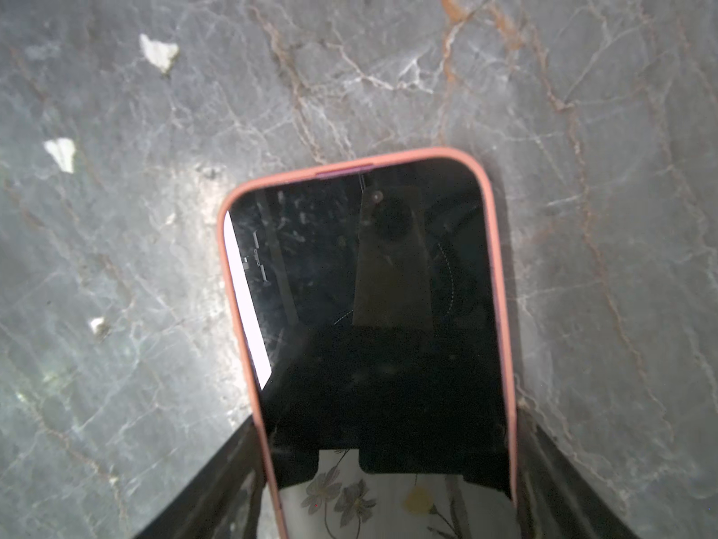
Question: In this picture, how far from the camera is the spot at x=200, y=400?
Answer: roughly 106 millimeters

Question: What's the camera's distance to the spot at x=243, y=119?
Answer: roughly 91 millimeters

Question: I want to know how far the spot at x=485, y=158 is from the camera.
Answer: roughly 86 millimeters

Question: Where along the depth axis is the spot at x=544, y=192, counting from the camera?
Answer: roughly 85 millimeters

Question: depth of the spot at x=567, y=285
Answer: roughly 88 millimeters

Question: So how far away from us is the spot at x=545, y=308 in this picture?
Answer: roughly 90 millimeters

